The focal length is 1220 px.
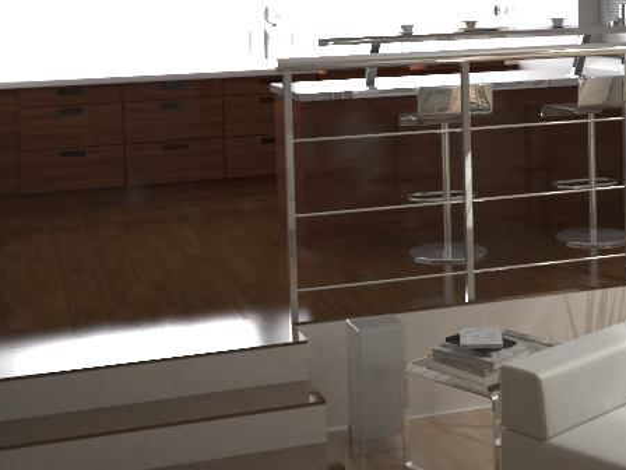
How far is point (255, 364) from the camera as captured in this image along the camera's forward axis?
473cm

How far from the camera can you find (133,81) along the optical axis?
24.8 ft

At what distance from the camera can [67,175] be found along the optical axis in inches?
300

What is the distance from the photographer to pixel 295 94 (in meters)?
6.19

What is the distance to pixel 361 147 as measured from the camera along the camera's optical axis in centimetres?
627

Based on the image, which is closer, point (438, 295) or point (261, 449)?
point (261, 449)

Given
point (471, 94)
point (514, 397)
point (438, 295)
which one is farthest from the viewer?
point (471, 94)

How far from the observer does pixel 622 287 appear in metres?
5.35

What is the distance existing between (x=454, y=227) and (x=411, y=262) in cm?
65

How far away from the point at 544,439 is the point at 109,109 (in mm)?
4432

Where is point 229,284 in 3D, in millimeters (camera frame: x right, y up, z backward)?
(-367, -211, -5660)

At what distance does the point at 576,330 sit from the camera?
17.5 feet

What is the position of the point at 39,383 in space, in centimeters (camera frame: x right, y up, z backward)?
(-95, -50, -454)

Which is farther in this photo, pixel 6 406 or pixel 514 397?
pixel 6 406

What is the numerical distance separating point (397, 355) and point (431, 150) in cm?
183

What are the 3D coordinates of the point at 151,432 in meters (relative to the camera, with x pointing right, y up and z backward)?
(-0.54, -0.66, -4.41)

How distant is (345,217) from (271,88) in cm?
91

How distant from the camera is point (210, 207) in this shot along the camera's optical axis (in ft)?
24.8

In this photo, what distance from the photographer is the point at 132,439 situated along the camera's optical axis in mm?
4404

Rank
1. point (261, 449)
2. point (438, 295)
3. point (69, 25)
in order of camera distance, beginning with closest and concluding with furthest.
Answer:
point (261, 449), point (438, 295), point (69, 25)

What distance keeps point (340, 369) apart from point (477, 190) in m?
1.75

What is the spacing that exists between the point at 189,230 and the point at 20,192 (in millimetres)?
1288

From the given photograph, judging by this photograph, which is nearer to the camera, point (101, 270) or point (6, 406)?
point (6, 406)
